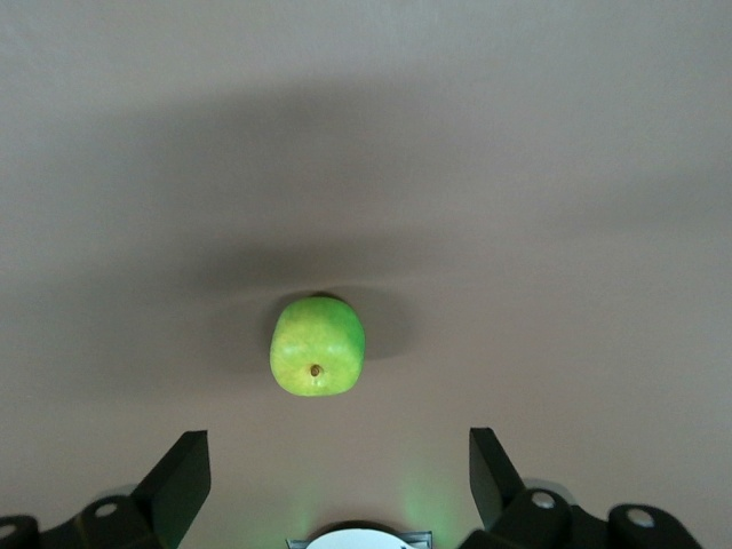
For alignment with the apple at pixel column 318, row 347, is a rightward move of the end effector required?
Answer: no
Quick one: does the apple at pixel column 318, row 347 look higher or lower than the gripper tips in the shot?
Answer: higher
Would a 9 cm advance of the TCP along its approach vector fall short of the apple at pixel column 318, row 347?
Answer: yes
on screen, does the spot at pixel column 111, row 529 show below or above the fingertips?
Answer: below
